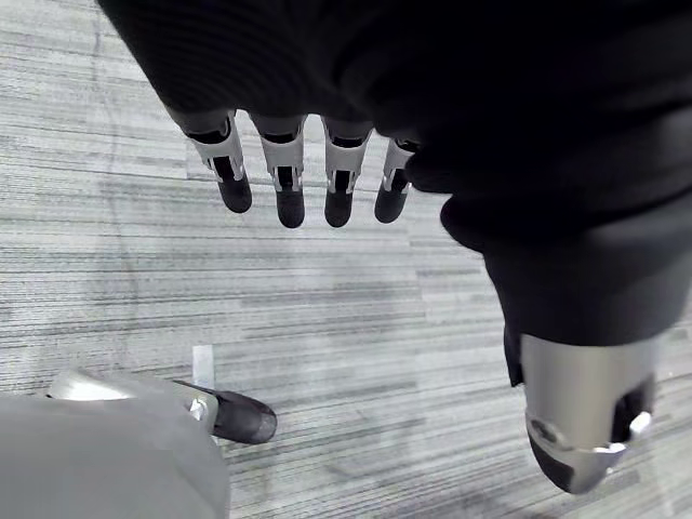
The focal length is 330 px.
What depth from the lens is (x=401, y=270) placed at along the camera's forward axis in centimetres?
66.6

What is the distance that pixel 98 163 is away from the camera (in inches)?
21.17

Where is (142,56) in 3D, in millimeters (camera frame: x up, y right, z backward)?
(47, -46, -71)

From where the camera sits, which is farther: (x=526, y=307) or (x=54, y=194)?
(x=54, y=194)

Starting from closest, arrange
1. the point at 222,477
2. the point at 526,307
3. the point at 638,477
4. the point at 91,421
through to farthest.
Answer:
1. the point at 526,307
2. the point at 91,421
3. the point at 222,477
4. the point at 638,477

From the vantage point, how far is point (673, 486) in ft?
2.38

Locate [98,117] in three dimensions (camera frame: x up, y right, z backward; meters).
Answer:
(0.263, -0.438, -0.559)

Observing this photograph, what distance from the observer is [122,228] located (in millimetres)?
522

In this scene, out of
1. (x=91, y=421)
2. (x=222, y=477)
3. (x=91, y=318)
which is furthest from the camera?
(x=91, y=318)

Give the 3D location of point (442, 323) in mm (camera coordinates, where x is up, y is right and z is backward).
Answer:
(-108, 180, -660)

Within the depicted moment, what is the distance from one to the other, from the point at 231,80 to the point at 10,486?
0.13 metres

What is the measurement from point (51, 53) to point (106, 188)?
0.932ft

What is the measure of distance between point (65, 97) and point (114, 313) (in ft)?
1.27

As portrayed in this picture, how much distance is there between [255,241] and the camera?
585 millimetres

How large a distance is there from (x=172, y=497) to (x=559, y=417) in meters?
0.15

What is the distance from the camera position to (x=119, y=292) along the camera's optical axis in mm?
495

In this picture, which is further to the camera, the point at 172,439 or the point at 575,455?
the point at 172,439

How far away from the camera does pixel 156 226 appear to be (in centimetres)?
53.9

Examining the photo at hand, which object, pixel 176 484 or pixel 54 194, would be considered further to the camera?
pixel 54 194

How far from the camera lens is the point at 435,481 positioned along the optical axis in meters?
0.56

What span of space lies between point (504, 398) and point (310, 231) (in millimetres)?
509

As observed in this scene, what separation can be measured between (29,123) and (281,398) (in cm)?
60.2

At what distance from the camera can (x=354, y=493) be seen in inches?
20.54
